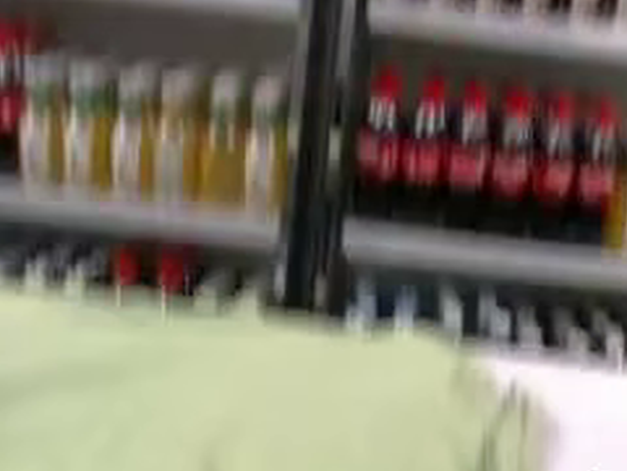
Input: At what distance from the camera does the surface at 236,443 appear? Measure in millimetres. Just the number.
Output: 377
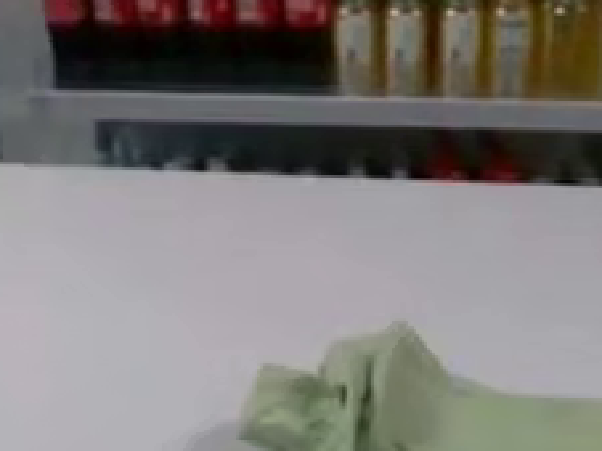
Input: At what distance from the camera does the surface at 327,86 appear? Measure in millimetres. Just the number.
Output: 1266
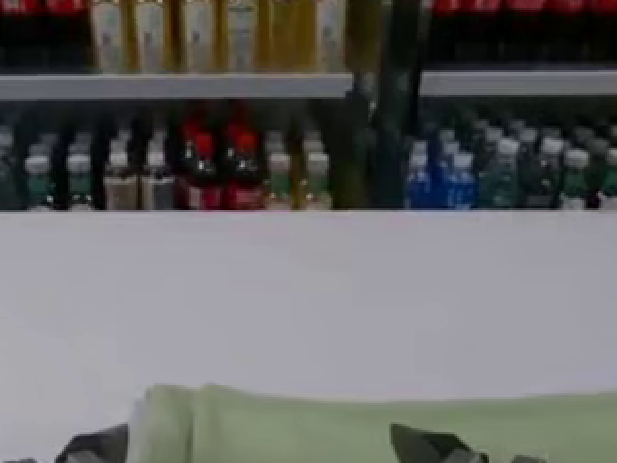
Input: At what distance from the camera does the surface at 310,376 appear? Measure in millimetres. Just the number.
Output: 289
